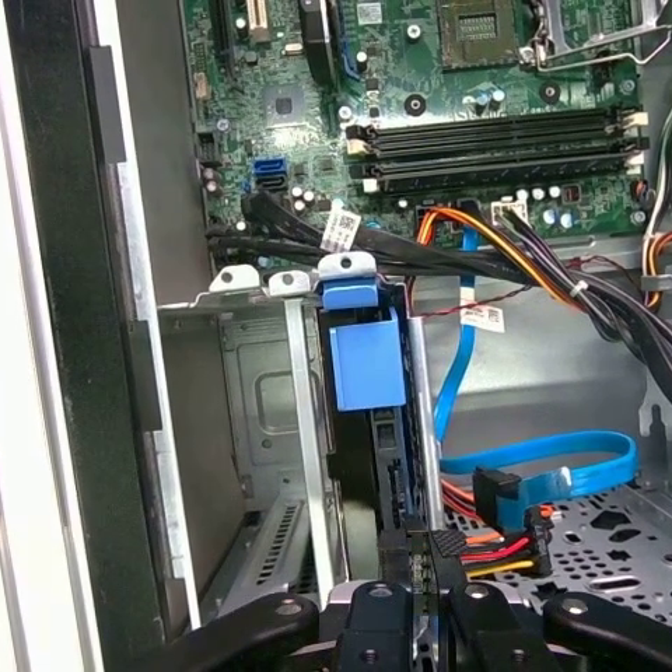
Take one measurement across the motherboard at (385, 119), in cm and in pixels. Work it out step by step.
Physical span ≈ 24.2 cm
Edge pixels: (195, 119), (643, 119)
Span in the image = 643 - 195 = 448 px
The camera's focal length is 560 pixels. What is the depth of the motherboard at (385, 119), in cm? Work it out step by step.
Distance = focal length × physical span / span in the image = 560 × 24.2 / 448 = 30.2 cm
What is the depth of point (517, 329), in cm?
33.4
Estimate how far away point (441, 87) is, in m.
0.31
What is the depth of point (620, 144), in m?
0.30
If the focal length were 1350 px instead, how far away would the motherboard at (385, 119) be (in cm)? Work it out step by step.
Distance = focal length × physical span / span in the image = 1350 × 24.2 / 448 = 72.9 cm
